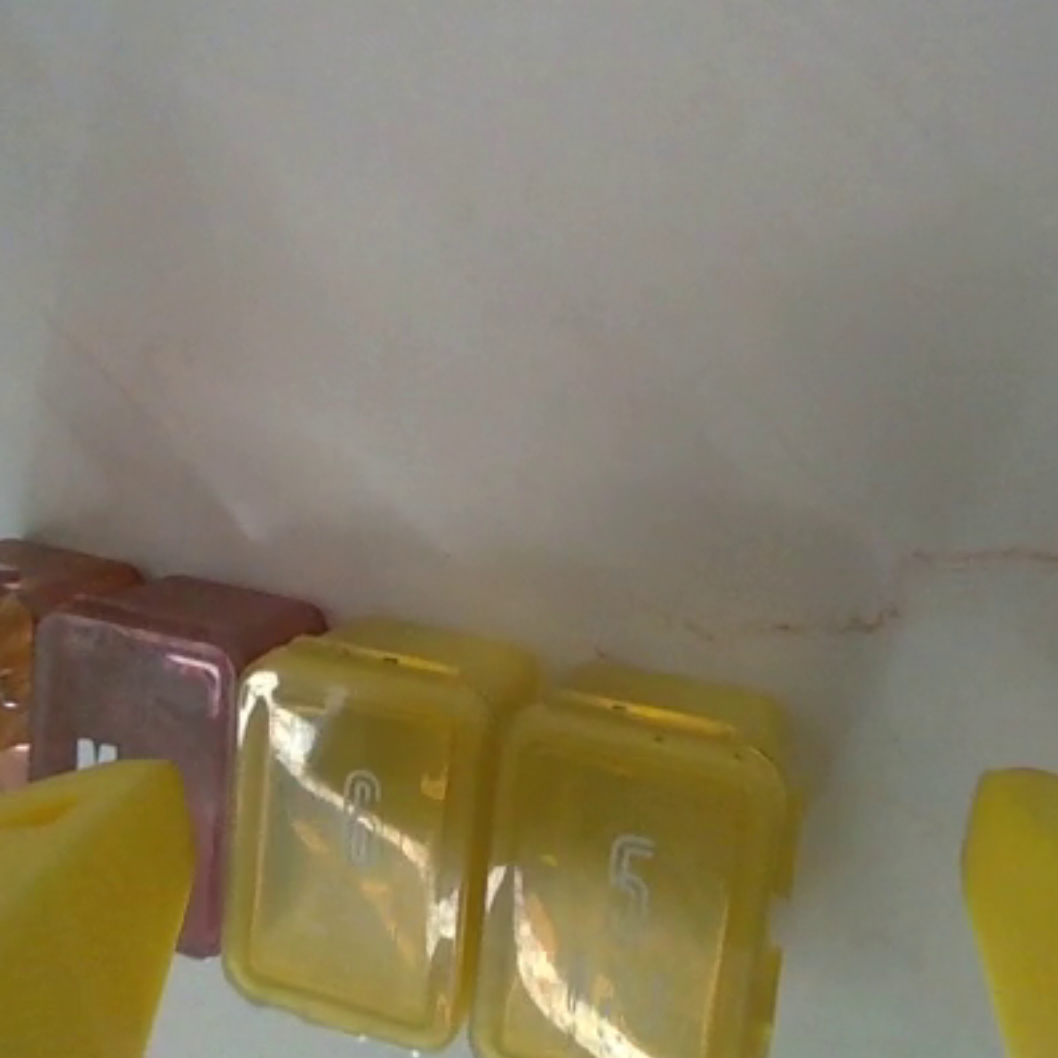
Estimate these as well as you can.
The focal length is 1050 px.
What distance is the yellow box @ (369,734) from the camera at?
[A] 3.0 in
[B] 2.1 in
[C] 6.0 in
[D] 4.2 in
D
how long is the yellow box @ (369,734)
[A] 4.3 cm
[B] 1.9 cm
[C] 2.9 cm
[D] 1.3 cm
A
